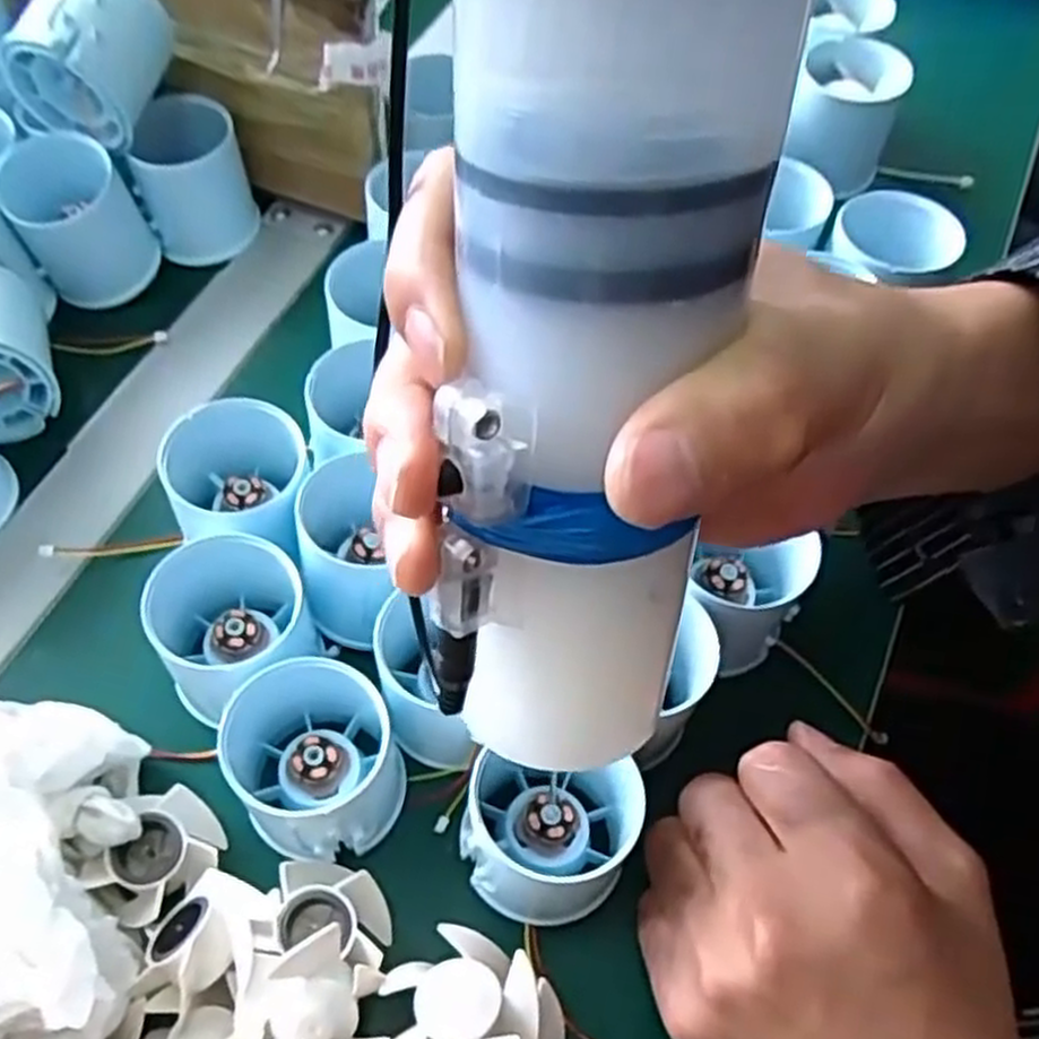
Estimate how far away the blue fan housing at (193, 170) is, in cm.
42.3
